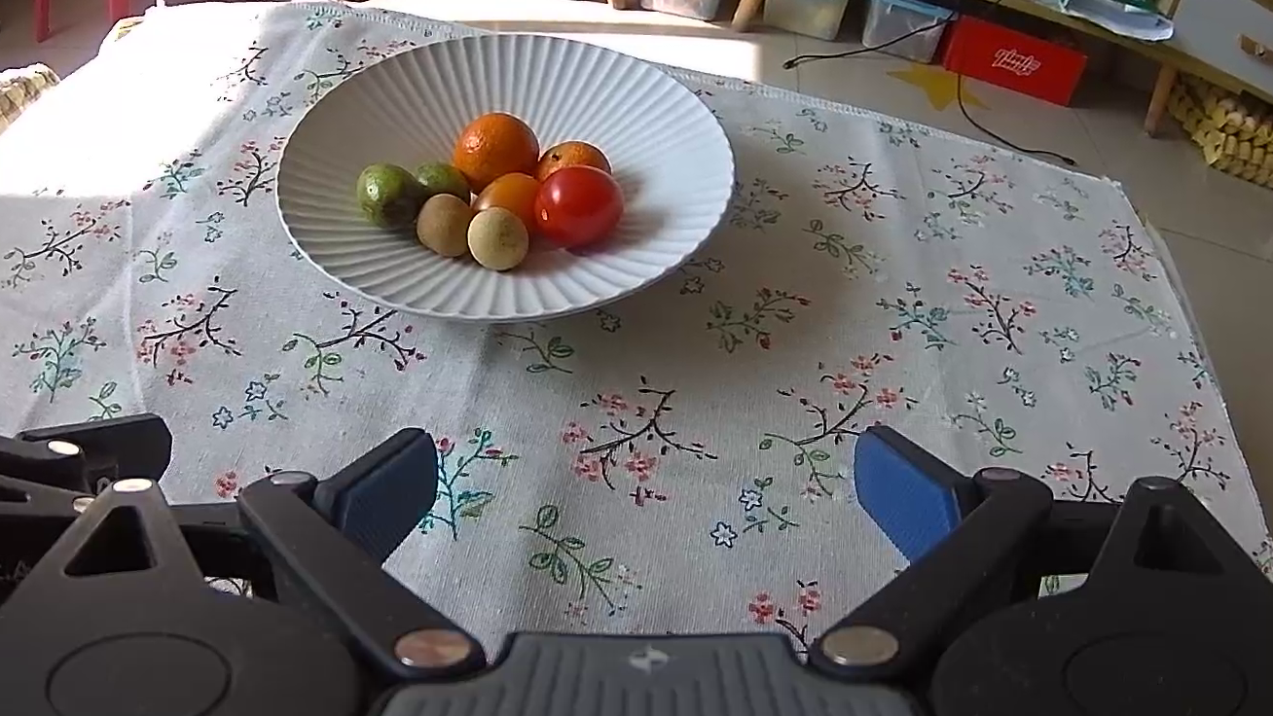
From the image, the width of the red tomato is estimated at 1.5 inches.
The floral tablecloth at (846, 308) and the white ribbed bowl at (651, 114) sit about 5.5 inches from each other.
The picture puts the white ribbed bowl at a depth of 14.5 inches.
